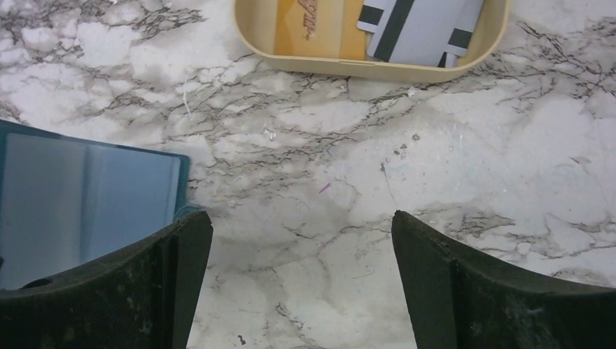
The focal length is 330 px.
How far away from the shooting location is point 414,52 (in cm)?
25.4

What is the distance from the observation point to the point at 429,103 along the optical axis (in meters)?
0.27

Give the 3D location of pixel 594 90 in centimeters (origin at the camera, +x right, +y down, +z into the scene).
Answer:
(21.6, -6.3, 24.7)

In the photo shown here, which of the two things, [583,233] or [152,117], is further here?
[152,117]

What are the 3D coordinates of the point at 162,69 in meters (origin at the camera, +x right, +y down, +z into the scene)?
(-0.131, -0.094, 0.300)

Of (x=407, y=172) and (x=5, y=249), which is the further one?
(x=407, y=172)

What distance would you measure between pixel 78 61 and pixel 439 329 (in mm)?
365

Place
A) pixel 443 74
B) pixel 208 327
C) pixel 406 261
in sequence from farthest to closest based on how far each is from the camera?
pixel 208 327
pixel 443 74
pixel 406 261

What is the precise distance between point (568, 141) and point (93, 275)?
0.31 meters

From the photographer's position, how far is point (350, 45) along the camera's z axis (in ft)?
0.86

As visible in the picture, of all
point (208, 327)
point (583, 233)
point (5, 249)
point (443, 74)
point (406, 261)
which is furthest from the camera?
point (208, 327)

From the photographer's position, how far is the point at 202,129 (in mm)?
295

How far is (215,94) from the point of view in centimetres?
29.3

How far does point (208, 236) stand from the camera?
149mm

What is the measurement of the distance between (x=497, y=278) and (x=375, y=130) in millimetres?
209

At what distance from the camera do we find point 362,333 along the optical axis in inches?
11.00

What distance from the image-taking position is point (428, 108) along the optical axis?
266 millimetres

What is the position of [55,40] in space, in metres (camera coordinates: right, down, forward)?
(-0.239, -0.126, 0.315)

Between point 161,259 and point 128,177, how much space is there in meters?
0.16

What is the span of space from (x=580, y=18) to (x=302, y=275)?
0.29 meters

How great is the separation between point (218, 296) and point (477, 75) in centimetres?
28.6

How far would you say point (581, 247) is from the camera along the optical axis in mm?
252
